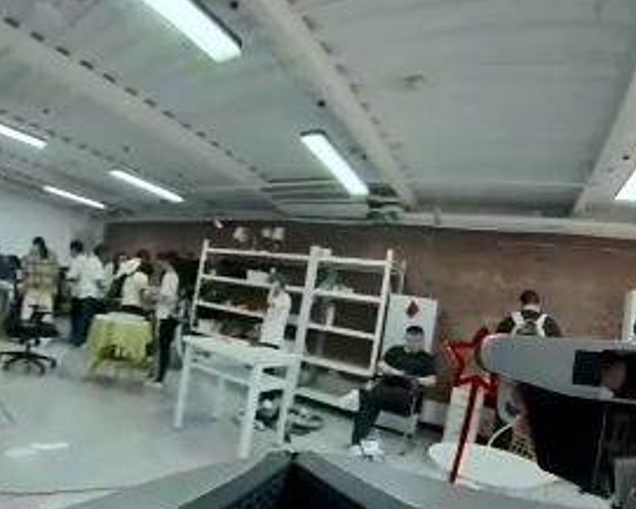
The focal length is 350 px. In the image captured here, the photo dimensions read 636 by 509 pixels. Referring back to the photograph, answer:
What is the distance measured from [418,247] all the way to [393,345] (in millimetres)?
1357

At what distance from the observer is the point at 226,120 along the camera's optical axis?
3473mm

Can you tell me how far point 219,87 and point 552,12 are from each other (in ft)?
8.251

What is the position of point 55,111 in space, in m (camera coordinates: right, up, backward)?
(-3.082, 1.764, -3.441)

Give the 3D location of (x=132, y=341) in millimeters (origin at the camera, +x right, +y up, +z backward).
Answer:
(-1871, -872, -3231)

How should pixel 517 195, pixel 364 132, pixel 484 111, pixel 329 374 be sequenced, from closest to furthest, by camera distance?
1. pixel 484 111
2. pixel 364 132
3. pixel 517 195
4. pixel 329 374

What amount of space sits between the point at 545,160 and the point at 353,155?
1.946 m

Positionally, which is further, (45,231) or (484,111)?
(45,231)

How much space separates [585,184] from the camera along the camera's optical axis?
2.867 meters

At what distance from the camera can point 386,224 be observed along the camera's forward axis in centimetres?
462.2

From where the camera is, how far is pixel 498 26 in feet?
5.858

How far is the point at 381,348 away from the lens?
382.1cm

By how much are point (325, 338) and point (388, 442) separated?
1670 millimetres

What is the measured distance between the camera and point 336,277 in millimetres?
4647

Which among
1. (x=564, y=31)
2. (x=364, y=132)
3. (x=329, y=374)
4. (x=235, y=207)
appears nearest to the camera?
(x=564, y=31)

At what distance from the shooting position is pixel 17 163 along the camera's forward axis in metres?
4.595

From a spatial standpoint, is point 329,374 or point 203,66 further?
point 329,374

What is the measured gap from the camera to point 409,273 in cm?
433.6

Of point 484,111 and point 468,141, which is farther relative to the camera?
point 468,141

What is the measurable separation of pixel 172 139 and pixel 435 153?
2.763 meters

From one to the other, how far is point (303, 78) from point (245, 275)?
3.087m

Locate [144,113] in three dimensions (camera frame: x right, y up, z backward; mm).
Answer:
(-1736, 1458, -3238)

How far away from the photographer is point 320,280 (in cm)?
460.9
